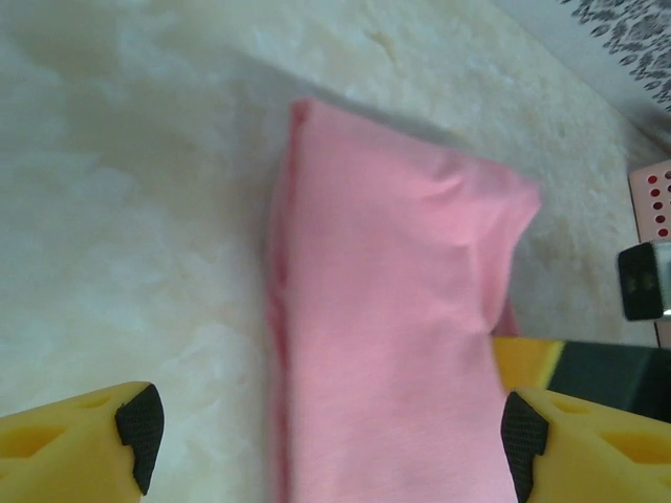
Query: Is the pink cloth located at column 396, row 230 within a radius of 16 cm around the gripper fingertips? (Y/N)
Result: Y
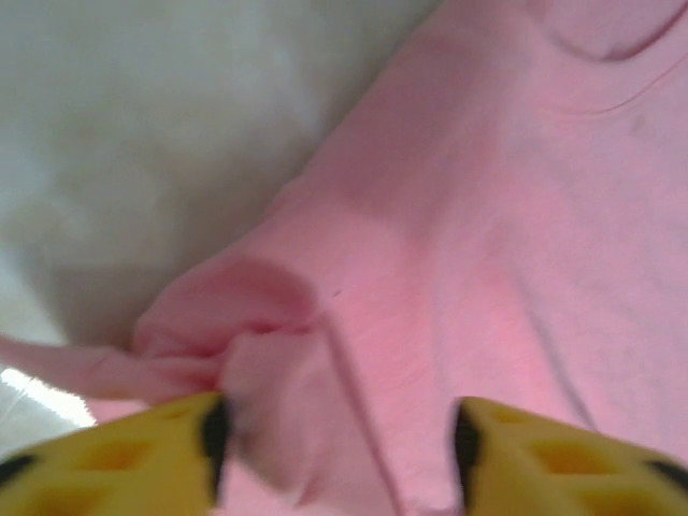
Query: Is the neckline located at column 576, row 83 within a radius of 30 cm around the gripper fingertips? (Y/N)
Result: Y
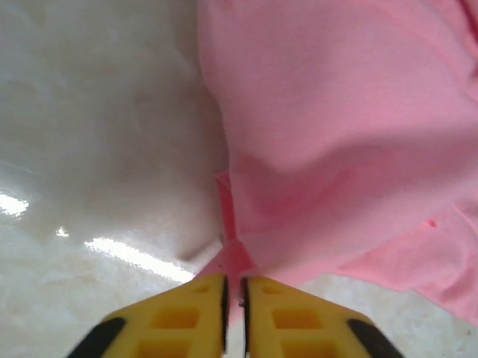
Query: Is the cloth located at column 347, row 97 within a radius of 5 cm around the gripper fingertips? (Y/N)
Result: N
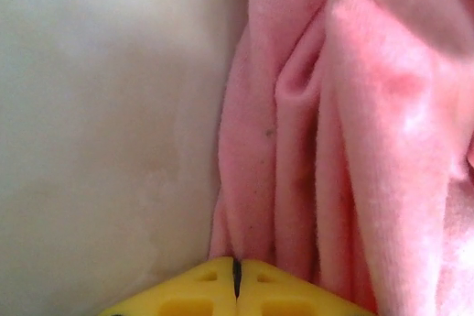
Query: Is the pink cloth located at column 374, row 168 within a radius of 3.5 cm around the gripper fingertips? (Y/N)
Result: N
